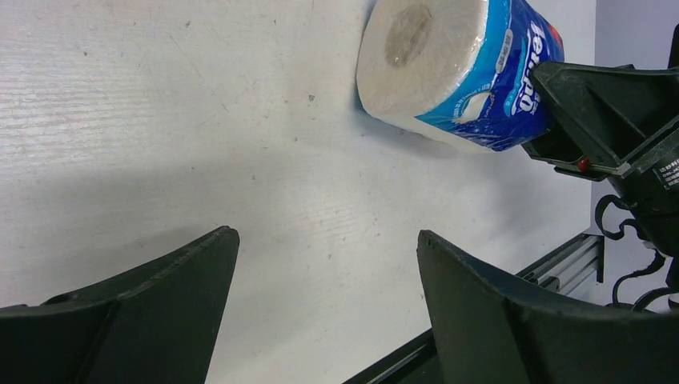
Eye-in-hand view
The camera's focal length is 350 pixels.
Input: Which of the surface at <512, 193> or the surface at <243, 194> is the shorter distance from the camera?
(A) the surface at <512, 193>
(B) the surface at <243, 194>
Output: B
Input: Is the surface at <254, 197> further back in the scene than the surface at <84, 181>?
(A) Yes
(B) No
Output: A
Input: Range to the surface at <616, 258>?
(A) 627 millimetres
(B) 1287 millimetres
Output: A
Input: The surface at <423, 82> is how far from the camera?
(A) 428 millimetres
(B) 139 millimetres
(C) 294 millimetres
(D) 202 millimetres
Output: D
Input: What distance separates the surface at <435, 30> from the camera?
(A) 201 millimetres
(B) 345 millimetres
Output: A
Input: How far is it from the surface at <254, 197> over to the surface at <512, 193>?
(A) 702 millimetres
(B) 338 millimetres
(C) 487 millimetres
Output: B
